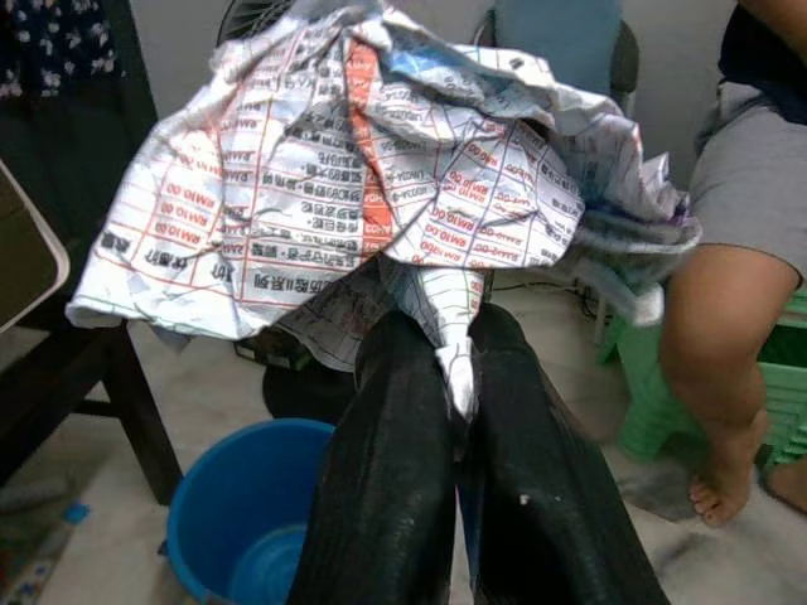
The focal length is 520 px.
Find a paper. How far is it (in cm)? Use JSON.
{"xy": [346, 139], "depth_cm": 9.7}
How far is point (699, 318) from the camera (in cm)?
63.2
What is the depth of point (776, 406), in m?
0.897
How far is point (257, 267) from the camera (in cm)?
9.1
